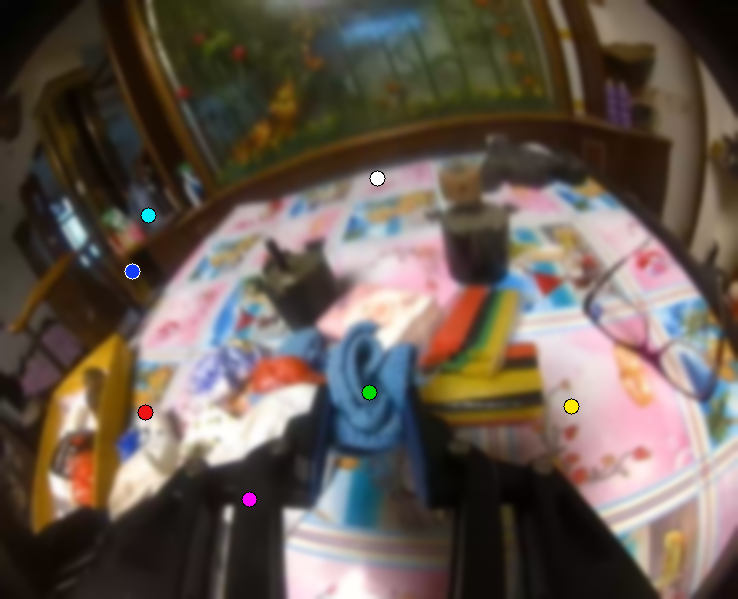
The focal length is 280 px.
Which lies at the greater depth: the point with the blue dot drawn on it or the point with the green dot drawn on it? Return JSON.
{"answer": "point with the blue dot drawn on it"}
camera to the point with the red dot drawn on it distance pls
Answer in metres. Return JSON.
{"answer_m": 0.244}
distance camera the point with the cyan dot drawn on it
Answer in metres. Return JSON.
{"answer_m": 1.251}
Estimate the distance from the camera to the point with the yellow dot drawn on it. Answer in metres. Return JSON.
{"answer_m": 0.133}
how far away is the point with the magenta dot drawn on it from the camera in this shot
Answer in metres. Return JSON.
{"answer_m": 0.053}
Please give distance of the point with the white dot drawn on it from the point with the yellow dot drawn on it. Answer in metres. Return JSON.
{"answer_m": 0.502}
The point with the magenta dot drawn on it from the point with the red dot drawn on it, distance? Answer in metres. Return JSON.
{"answer_m": 0.304}
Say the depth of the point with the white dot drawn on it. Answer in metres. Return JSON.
{"answer_m": 0.502}
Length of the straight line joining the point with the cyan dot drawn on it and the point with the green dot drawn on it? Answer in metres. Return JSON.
{"answer_m": 1.843}
